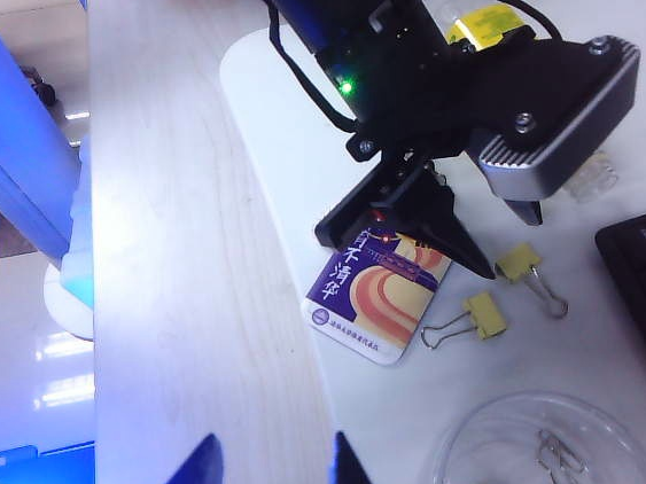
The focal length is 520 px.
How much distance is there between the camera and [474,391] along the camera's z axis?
0.30 metres

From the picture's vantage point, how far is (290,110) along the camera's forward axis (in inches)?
16.05

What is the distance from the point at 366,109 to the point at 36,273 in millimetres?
1143

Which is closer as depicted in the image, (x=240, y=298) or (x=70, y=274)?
(x=240, y=298)

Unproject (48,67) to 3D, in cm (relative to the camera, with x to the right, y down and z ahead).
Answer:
(-76.7, -49.0, 147.2)

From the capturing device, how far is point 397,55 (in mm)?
231

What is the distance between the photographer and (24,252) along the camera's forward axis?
1.20 metres

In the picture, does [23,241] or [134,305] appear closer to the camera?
[134,305]

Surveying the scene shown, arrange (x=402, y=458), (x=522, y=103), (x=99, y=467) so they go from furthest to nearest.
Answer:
(x=99, y=467)
(x=402, y=458)
(x=522, y=103)

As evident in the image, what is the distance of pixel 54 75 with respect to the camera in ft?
4.78

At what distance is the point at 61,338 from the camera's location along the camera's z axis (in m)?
1.10

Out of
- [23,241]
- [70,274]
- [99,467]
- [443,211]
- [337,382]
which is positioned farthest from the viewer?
[23,241]

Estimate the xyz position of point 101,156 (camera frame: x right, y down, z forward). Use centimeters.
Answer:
(-19.4, -7.5, 46.1)

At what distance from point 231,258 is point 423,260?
0.516 ft

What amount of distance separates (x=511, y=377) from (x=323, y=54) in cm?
21.0

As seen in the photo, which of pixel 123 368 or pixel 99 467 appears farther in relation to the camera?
pixel 123 368

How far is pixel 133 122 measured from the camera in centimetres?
47.8

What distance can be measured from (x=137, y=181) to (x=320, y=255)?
0.642ft

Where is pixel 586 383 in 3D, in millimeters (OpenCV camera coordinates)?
(153, 82, 303)

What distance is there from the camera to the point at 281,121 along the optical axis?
15.87 inches

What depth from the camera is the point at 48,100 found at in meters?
1.38

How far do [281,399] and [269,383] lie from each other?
0.047ft

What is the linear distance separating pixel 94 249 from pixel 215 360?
0.446 feet
